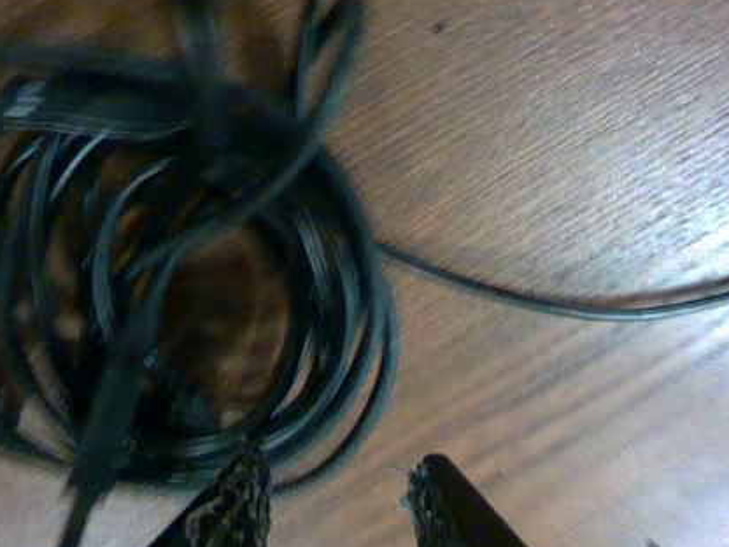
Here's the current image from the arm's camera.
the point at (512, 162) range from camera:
0.145m
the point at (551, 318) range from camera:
0.157m
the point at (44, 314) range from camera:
0.127m
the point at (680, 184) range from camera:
0.155m
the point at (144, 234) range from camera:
0.128m
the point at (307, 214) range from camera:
0.132m
